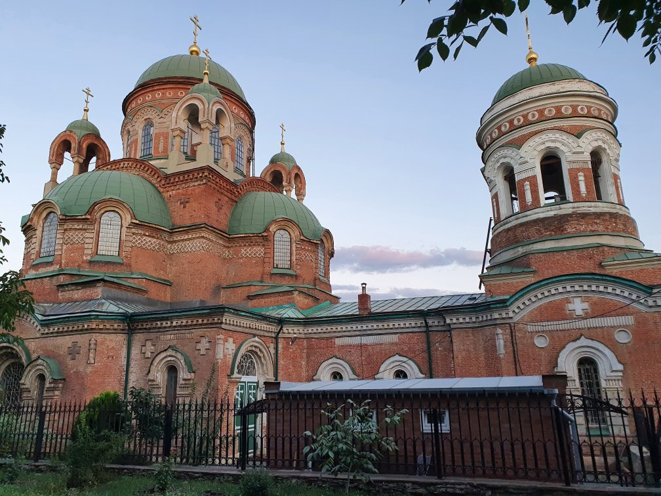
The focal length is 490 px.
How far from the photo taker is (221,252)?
62.3 feet

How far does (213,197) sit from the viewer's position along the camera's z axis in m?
19.3

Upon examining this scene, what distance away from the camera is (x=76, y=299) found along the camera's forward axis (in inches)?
630

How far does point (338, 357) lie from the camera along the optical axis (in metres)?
16.3

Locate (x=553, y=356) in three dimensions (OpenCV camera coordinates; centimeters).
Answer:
(575, 280, 1262)

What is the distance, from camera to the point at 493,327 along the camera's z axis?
529 inches

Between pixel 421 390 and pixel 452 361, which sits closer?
pixel 421 390

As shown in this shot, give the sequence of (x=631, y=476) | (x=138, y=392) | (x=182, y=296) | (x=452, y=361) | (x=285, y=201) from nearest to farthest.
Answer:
(x=631, y=476) → (x=138, y=392) → (x=452, y=361) → (x=182, y=296) → (x=285, y=201)

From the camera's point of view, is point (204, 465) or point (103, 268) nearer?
point (204, 465)

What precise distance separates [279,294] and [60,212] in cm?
814

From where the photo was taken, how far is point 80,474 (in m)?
8.51

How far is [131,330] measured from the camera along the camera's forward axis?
15.0 m

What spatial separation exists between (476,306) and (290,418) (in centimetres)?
703

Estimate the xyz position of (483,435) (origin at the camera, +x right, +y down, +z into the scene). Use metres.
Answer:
(2.60, 3.19, 8.33)

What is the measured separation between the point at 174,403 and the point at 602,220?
1329 centimetres

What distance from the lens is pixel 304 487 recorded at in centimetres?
785

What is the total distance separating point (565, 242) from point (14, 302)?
13.7 metres

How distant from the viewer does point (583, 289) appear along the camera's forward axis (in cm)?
1264

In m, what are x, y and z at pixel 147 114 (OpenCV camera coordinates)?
(-8.59, -6.26, 22.98)

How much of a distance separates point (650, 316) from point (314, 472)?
30.2 feet

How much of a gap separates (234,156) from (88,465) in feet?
55.1

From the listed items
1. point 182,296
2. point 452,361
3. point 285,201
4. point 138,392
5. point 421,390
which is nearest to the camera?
point 421,390
